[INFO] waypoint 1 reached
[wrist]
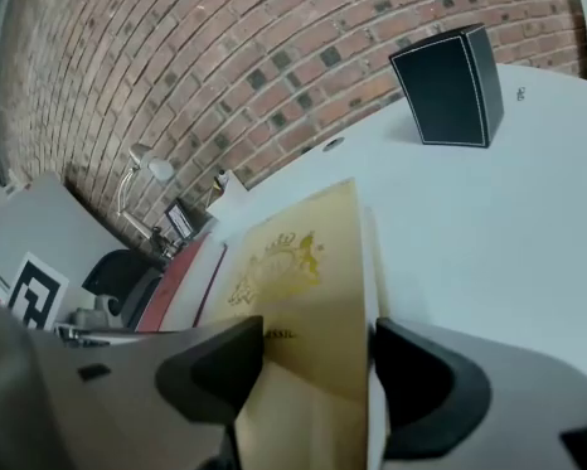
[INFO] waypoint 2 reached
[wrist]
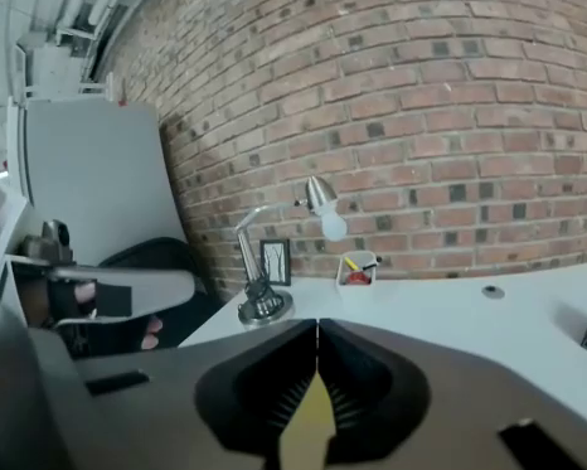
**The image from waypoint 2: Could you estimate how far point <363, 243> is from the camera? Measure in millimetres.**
Roughly 501 mm

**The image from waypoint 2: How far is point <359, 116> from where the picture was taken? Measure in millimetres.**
Roughly 388 mm

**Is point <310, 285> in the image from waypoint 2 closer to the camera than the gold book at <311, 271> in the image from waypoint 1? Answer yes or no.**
No

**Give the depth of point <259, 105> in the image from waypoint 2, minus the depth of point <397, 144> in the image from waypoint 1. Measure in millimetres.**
250 mm

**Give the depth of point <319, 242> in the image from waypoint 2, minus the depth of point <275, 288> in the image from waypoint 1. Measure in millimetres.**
440 mm

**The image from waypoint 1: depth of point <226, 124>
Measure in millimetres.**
Roughly 469 mm

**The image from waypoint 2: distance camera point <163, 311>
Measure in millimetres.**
Roughly 582 mm

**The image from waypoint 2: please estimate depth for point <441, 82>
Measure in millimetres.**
Roughly 275 mm

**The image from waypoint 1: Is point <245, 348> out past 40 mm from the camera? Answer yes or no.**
Yes

